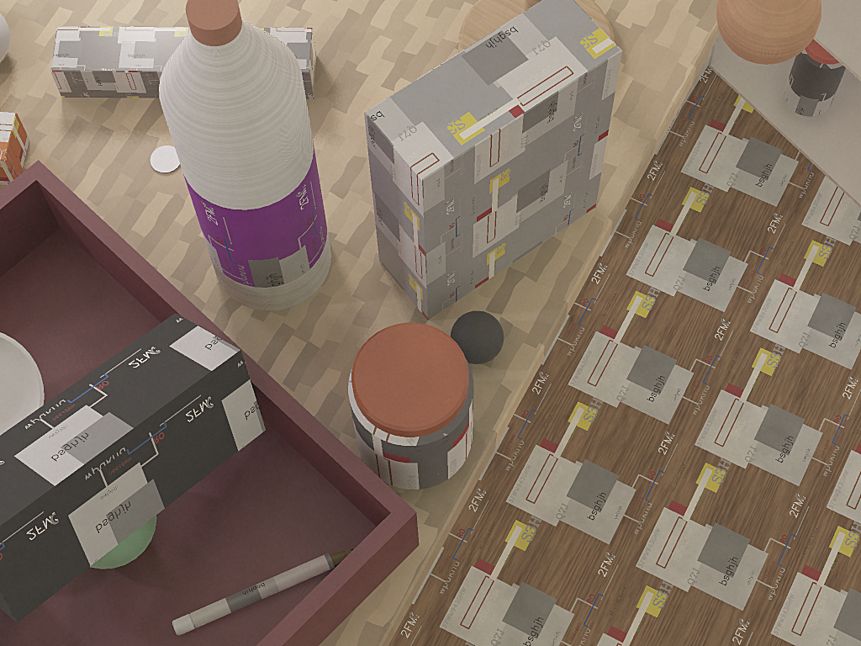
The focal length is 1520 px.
[request] How about the jar, does it exceed 7 in across?
[reply] no
[request] Length of the straight line joining the pen near 258,592 and the jar near 412,405? Answer in inches.
[reply] 6.9 in
